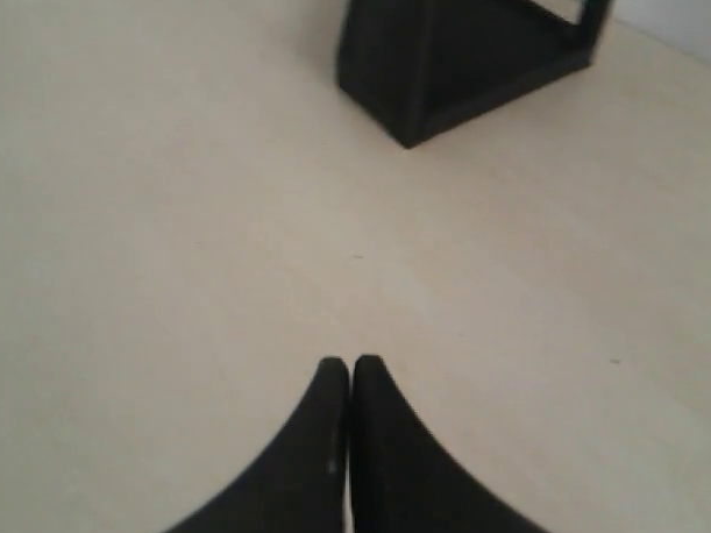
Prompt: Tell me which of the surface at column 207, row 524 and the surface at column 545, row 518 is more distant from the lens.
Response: the surface at column 545, row 518

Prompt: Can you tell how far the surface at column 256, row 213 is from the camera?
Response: around 0.418 metres

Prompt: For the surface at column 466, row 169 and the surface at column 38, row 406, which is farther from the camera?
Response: the surface at column 466, row 169

